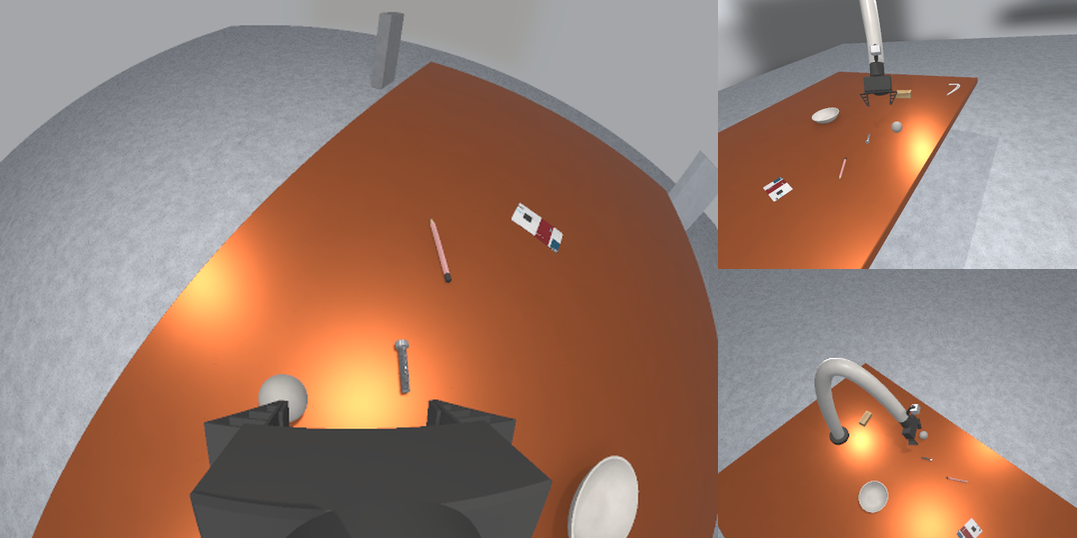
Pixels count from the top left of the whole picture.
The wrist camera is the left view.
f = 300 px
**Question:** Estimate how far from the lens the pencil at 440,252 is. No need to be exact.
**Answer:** Approx. 342 millimetres

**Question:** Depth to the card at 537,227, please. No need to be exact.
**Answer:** Approx. 404 millimetres

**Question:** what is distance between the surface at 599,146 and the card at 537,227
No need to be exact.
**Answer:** Approx. 656 millimetres

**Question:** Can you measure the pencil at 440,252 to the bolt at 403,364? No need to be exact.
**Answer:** Approx. 143 millimetres

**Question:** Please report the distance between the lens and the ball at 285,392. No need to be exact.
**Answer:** Approx. 205 millimetres

